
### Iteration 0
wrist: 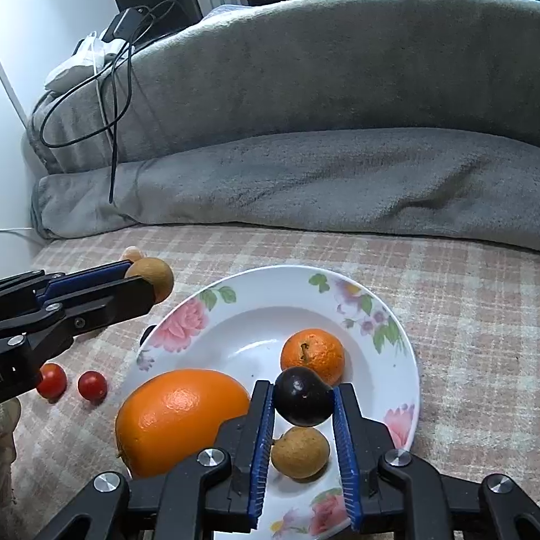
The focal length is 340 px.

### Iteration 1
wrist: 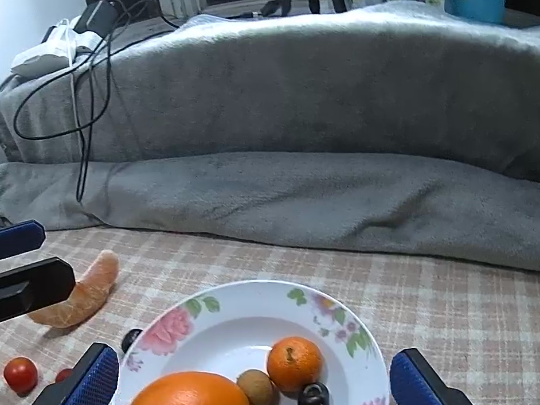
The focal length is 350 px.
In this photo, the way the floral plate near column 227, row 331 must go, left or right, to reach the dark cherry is right.
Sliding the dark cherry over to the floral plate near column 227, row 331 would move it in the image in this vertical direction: up.
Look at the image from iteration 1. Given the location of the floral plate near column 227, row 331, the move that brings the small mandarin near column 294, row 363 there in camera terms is 2 inches to the left, 0 inches up and 2 inches forward.
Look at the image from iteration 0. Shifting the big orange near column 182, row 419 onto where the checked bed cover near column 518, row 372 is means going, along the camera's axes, 7 inches to the right, 0 inches up and 2 inches forward.
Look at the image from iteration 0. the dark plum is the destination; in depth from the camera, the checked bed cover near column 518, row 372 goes closer
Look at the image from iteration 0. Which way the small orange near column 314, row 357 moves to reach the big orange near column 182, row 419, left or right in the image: left.
